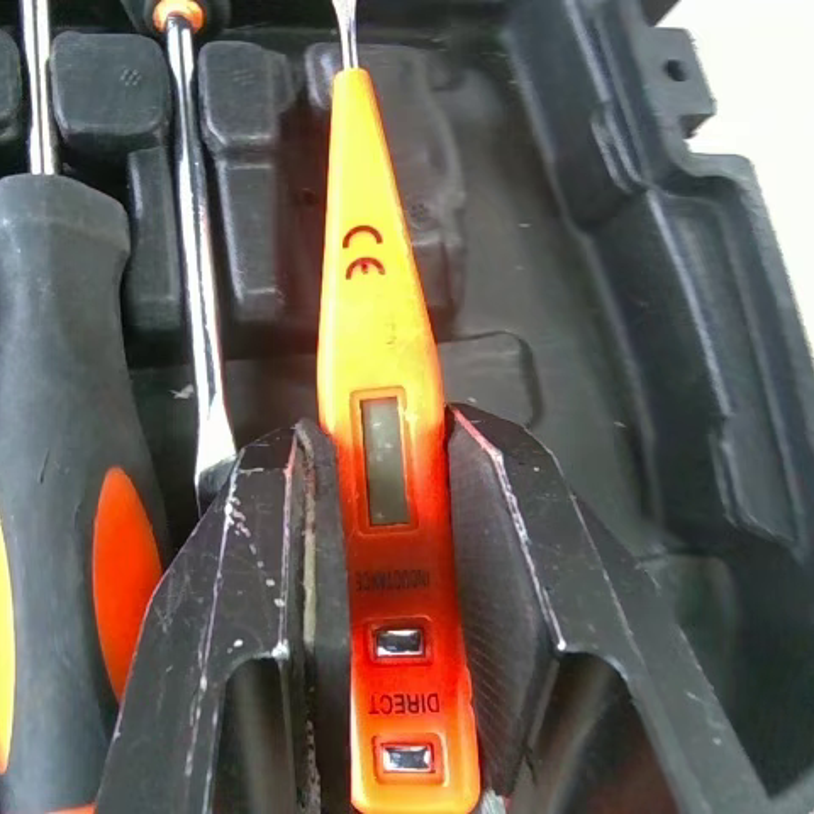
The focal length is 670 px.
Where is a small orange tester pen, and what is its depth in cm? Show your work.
Pixel: (375, 426)
Edges: (321, 413), (443, 403)
Size in the image = sqrt((443 - 321)^2 + (413 - 403)^2) = 122 px
Physical size ≈ 1.7 cm
Depth = focal length * physical size / size in the image = 670 * 1.7 / 122 = 9.3 cm
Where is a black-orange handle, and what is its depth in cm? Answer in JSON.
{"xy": [44, 560], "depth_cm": 8.1}
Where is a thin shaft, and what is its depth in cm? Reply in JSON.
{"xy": [189, 255], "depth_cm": 10.6}
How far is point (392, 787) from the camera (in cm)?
8.6
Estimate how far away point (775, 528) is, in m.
0.106
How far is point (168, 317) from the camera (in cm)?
10.4
